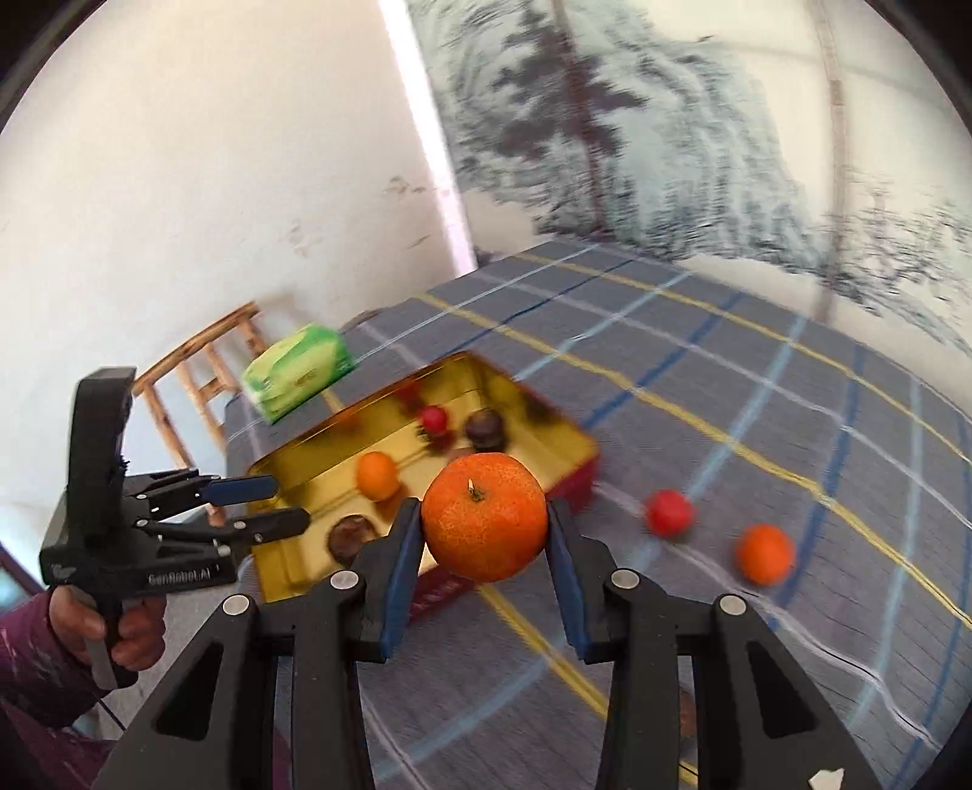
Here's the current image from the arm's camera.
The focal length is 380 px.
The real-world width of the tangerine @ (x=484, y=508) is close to 1.4 inches.
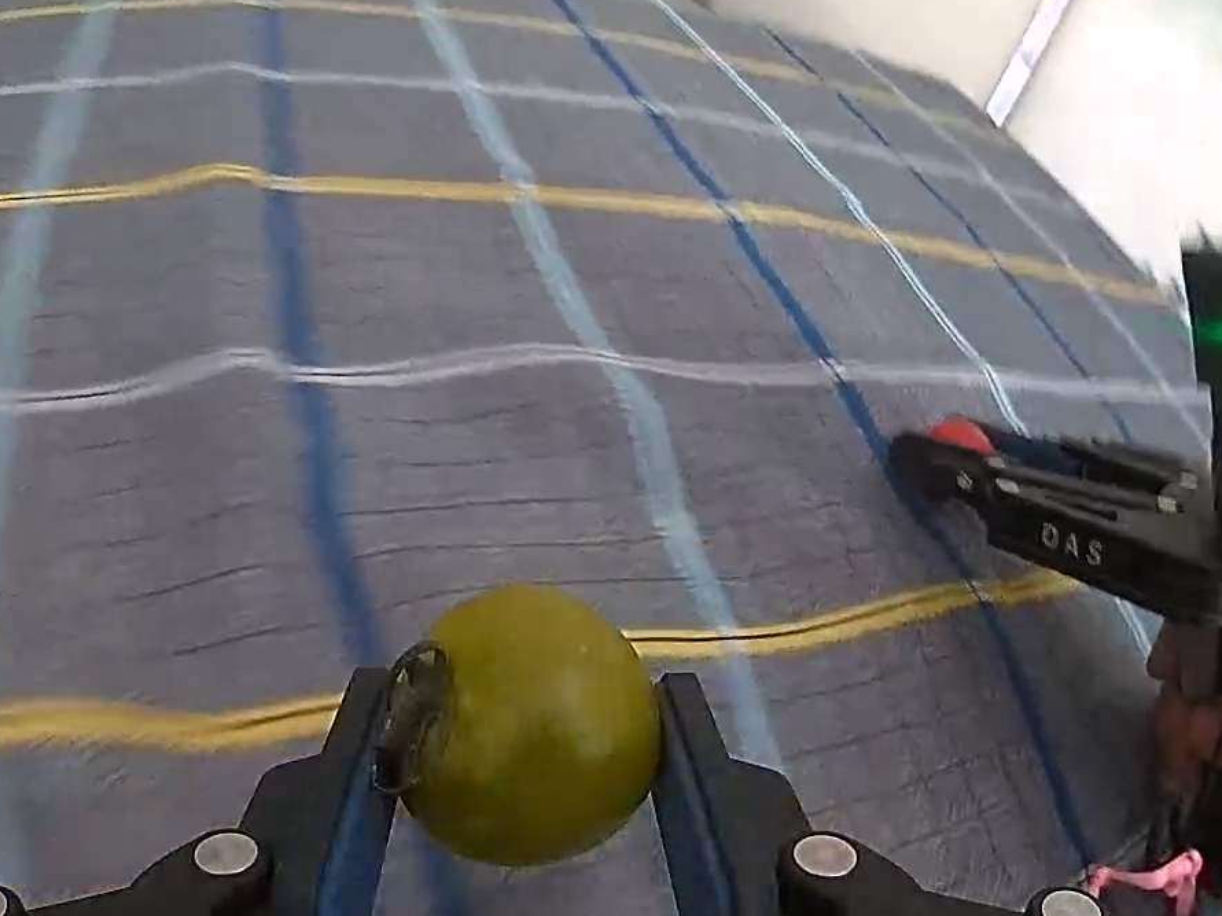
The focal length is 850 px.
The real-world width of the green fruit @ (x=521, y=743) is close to 1.4 inches.
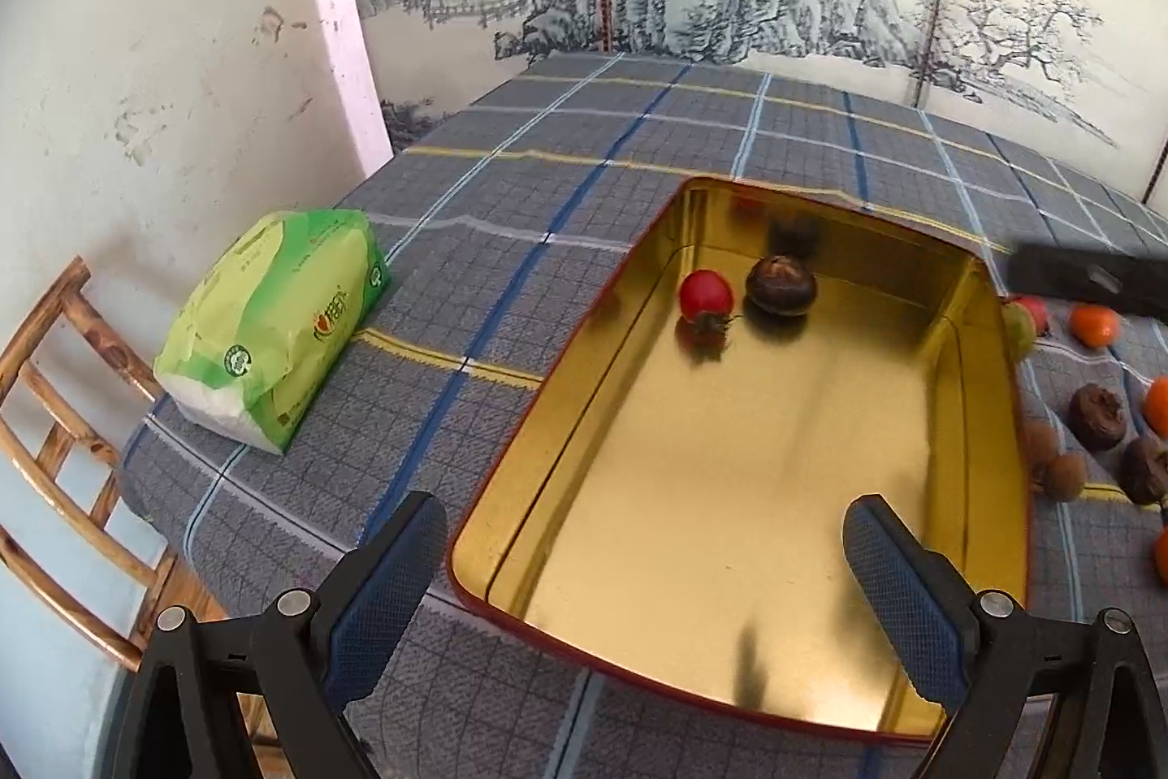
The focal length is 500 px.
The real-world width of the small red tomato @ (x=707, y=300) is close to 1.1 inches.
